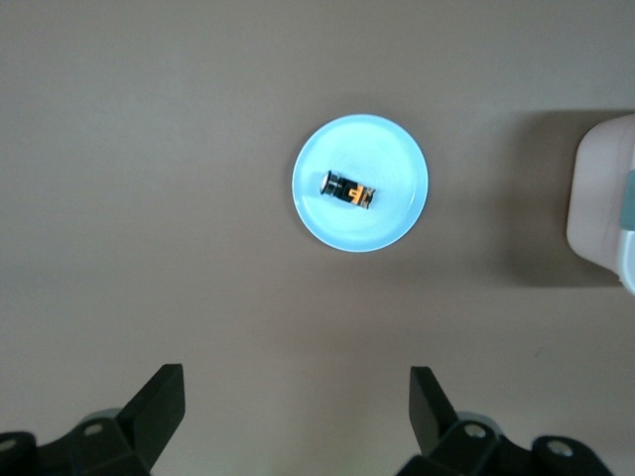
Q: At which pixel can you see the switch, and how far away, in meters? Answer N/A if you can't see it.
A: N/A
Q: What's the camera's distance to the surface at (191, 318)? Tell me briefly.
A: 0.576 m or so.
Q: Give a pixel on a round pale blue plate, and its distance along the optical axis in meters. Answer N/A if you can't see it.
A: (397, 223), 0.548 m
